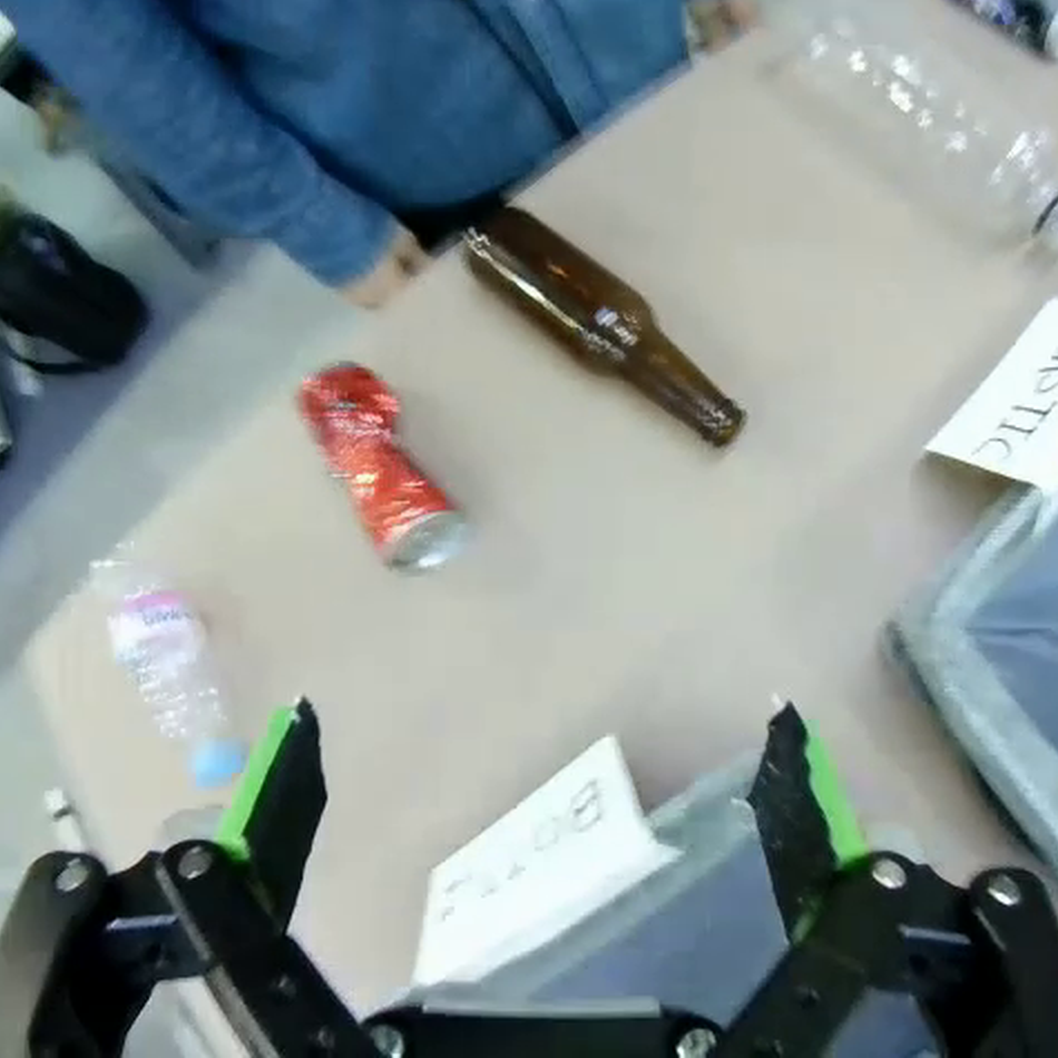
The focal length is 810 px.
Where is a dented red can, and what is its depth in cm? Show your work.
Position in the image: (375, 462)
Opposite edges: (327, 368), (434, 566)
Size in pixels = √((434 - 327)² + (566 - 368)²) = 225 px
Physical size ≈ 13.7 cm
Depth = focal length × physical size / size in pixels = 810 × 13.7 / 225 = 49.3 cm
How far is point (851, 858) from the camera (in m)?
0.095
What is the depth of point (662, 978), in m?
0.377
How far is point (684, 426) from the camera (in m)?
0.443
